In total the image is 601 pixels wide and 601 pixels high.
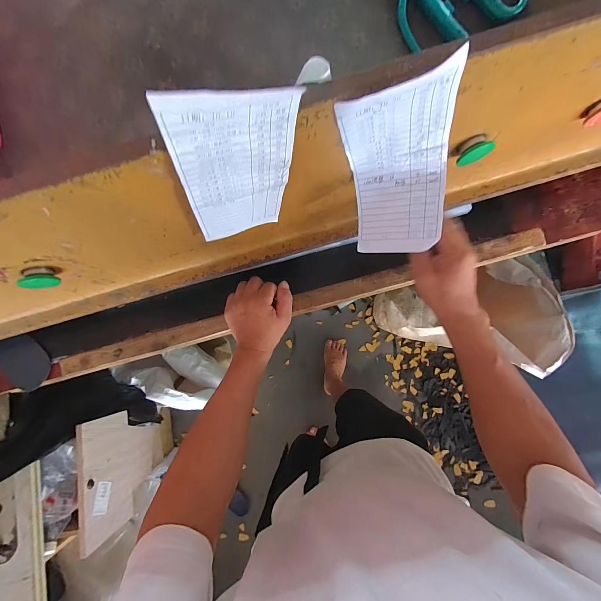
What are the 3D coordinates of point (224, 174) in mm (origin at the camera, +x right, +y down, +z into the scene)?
(-65, -108, 257)

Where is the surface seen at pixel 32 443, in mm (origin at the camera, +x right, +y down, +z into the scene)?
(-602, 321, 671)

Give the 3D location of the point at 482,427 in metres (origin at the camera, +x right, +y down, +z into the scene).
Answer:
(0.225, 0.158, 0.370)

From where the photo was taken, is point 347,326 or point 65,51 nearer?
point 65,51

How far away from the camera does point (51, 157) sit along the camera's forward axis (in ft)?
0.801

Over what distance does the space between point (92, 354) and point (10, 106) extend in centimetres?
39.8

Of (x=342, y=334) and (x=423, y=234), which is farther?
(x=342, y=334)

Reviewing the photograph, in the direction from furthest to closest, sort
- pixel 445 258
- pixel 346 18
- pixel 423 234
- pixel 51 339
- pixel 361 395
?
pixel 361 395 > pixel 51 339 > pixel 445 258 > pixel 423 234 > pixel 346 18

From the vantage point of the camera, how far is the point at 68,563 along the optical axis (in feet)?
3.184

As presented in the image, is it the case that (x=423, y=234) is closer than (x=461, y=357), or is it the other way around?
(x=423, y=234)

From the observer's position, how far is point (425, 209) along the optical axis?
31.9 cm

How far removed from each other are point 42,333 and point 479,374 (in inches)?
28.17

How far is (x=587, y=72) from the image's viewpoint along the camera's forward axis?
0.858ft

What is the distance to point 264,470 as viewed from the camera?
4.247 ft

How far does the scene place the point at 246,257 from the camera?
0.480 metres

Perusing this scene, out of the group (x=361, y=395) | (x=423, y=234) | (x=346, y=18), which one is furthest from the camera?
(x=361, y=395)

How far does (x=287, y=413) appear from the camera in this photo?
4.469 feet

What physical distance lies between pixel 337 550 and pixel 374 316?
3.775 ft

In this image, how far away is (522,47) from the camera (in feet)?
0.708

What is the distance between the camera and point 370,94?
8.53 inches

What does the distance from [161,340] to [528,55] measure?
22.46 inches

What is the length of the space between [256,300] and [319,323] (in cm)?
97.0

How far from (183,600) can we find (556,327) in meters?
0.952
